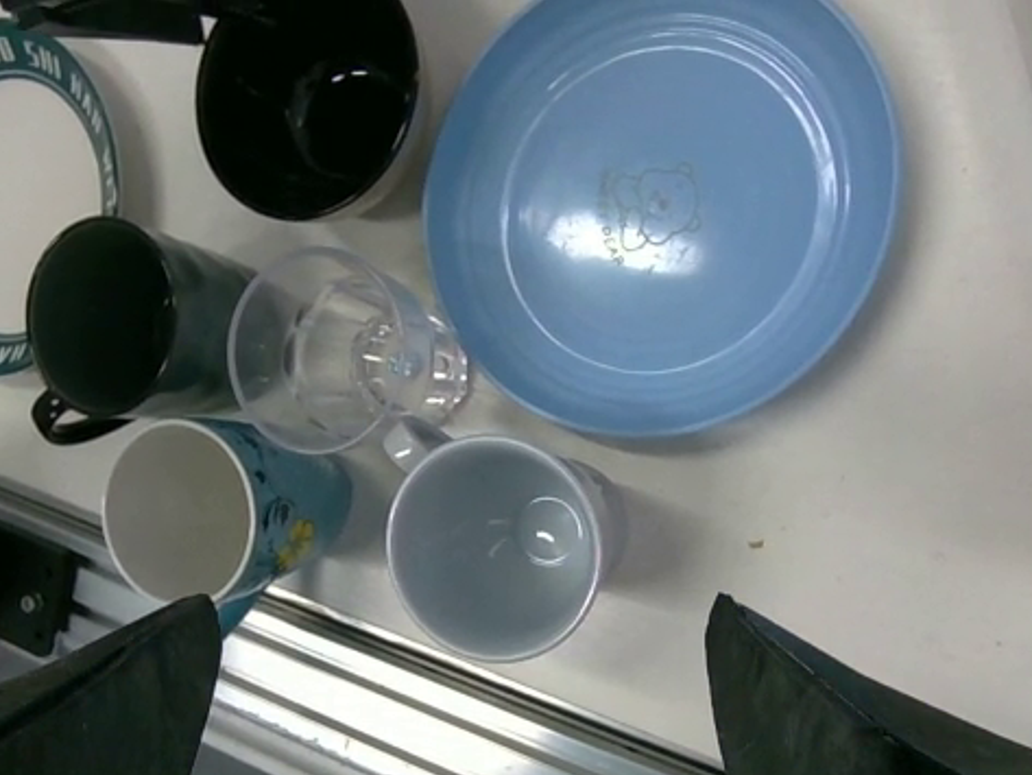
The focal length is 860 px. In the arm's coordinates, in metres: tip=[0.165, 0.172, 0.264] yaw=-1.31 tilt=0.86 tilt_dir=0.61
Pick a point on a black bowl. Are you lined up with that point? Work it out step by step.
Black bowl: at (308, 77)
Where the gripper would land if lowered vertically: (694, 513)
Gap right in the picture ~ -0.183 m
Gap up in the picture ~ 0.208 m
Picture right, in the arm's axes = (cos(yaw), sin(yaw)) = (cos(-1.31), sin(-1.31)) = (0.258, -0.966)
Picture up, in the arm's axes = (-sin(yaw), cos(yaw)) = (0.966, 0.258)
Move = gap right * picture right + gap up * picture up = -0.183 * (0.258, -0.966) + 0.208 * (0.966, 0.258) = (0.154, 0.230) m
Goal = tip + move = (0.165, 0.172) + (0.154, 0.230) = (0.319, 0.402) m
Length of the move = sqrt(0.154**2 + 0.230**2) = 0.277 m
Lined up (within 0.02 m)? 0.277 >= 0.02, so no
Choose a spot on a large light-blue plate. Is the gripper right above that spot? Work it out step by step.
Large light-blue plate: at (662, 197)
Where the gripper would land if lowered vertically: (694, 513)
Gap right in the picture ~ -0.015 m
Gap up in the picture ~ 0.140 m
Picture right, in the arm's axes = (cos(yaw), sin(yaw)) = (cos(-1.31), sin(-1.31)) = (0.258, -0.966)
Picture up, in the arm's axes = (-sin(yaw), cos(yaw)) = (0.966, 0.258)
Move = gap right * picture right + gap up * picture up = -0.015 * (0.258, -0.966) + 0.140 * (0.966, 0.258) = (0.131, 0.051) m
Goal = tip + move = (0.165, 0.172) + (0.131, 0.051) = (0.296, 0.223) m
Length of the move = sqrt(0.131**2 + 0.051**2) = 0.141 m
Lined up (within 0.02 m)? 0.141 >= 0.02, so no
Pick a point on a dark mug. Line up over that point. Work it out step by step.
Dark mug: at (129, 306)
Where the gripper would land if lowered vertically: (694, 513)
Gap right in the picture ~ -0.269 m
Gap up in the picture ~ 0.100 m
Picture right, in the arm's axes = (cos(yaw), sin(yaw)) = (cos(-1.31), sin(-1.31)) = (0.258, -0.966)
Picture up, in the arm's axes = (-sin(yaw), cos(yaw)) = (0.966, 0.258)
Move = gap right * picture right + gap up * picture up = -0.269 * (0.258, -0.966) + 0.100 * (0.966, 0.258) = (0.027, 0.286) m
Goal = tip + move = (0.165, 0.172) + (0.027, 0.286) = (0.192, 0.458) m
Length of the move = sqrt(0.027**2 + 0.286**2) = 0.287 m
Lined up before moving (within 0.02 m)? 0.287 >= 0.02, so no
